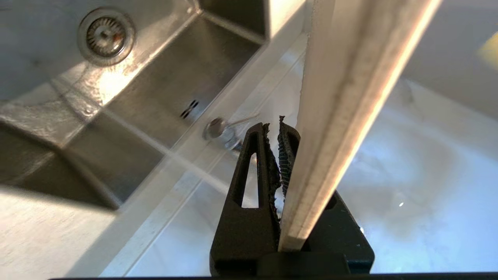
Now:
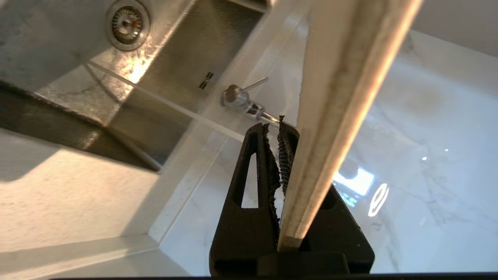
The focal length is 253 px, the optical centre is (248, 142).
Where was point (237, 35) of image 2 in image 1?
[230, 64]
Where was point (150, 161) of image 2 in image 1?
[108, 197]
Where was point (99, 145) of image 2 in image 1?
[45, 172]
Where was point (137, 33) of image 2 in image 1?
[116, 48]
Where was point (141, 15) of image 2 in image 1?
[125, 29]
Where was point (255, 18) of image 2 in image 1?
[251, 49]
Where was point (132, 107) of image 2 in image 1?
[99, 128]
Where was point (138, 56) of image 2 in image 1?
[115, 73]
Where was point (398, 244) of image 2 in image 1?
out of view
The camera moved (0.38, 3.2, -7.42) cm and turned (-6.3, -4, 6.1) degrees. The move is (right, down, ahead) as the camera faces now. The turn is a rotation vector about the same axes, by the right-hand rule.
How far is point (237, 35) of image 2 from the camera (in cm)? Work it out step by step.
In image 1: (230, 64)
Lens distortion: small
Corrected for the turn = (230, 64) rotated by (6.3, 4, -6.1) degrees = (237, 34)
Disparity in y = 34 - 35 = -1 px, too small to triangulate
Estimated depth ~ 63.4 cm
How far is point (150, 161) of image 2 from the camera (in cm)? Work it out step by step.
In image 1: (108, 197)
Lens distortion: small
Corrected for the turn = (108, 197) rotated by (6.3, 4, -6.1) degrees = (137, 180)
Disparity in y = 180 - 161 = 19 px
Pixels from centre = 180 - 142 = 38 px
Depth = (focal length * move down - pixels from centre * move ahead) / disparity = (253 * 3.2 - 38 * (-7.42)) / 19 = (809.6 - (-281.96)) / 19 = 1091.56 / 19 = 57.5 cm
